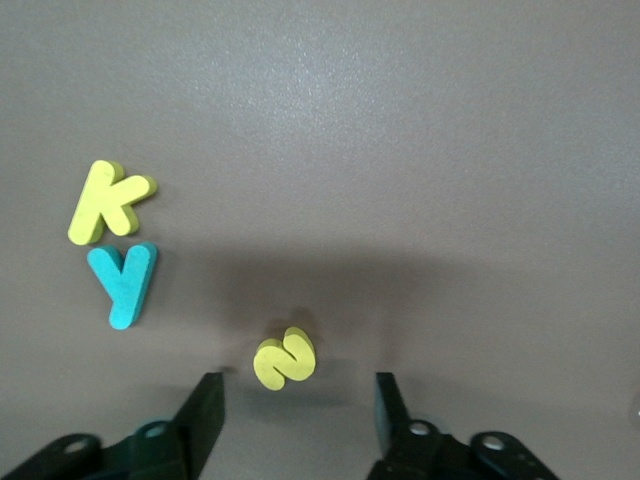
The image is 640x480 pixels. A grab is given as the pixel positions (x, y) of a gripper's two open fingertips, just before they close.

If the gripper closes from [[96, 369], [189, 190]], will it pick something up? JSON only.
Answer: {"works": true}

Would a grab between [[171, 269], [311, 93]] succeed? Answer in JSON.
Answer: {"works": false, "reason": "misses"}

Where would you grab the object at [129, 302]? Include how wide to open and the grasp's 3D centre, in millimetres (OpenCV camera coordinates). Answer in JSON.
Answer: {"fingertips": [[47, 223], [183, 268]], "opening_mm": 54, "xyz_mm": [-81, 1, 150]}

